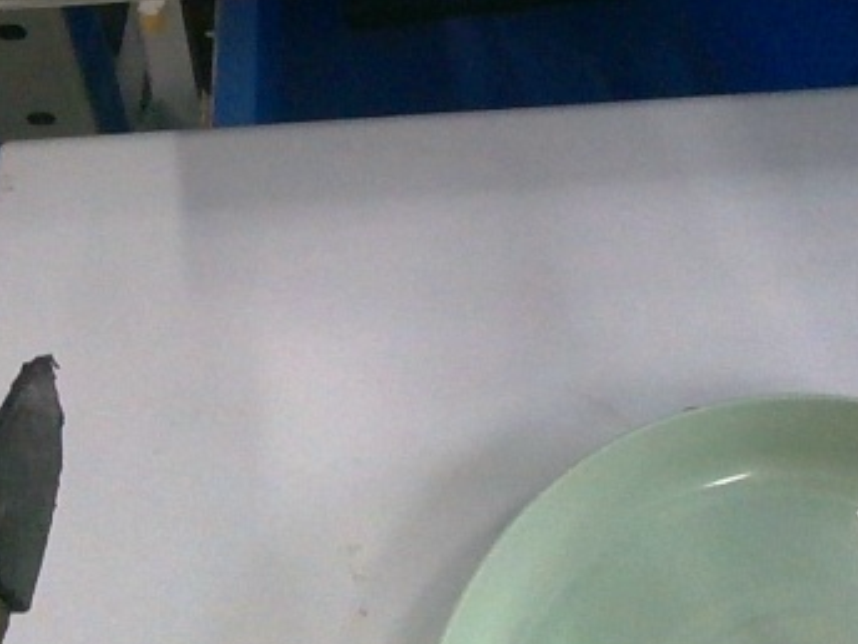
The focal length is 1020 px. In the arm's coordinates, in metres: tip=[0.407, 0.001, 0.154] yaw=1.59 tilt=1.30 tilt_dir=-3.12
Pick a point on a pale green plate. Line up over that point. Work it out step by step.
Pale green plate: pixel (692, 590)
Spot straight below the gripper: below the picture
Error right in the picture: about 0.059 m
Error up in the picture: about 0.041 m
Picture right, in the arm's axes = (cos(yaw), sin(yaw)) = (cos(1.59), sin(1.59)) = (-0.019, 1.000)
Picture up, in the arm's axes = (-sin(yaw), cos(yaw)) = (-1.000, -0.019)
Move = error right * picture right + error up * picture up = 0.059 * (-0.019, 1.000) + 0.041 * (-1.000, -0.019) = (-0.042, 0.058) m
New position = tip + move = (0.407, 0.001) + (-0.042, 0.058) = (0.365, 0.059) m
Length of the move = sqrt((-0.042)^2 + 0.058^2) = 0.072 m
Lined up already (within 0.02 m)? 0.072 >= 0.02, so no
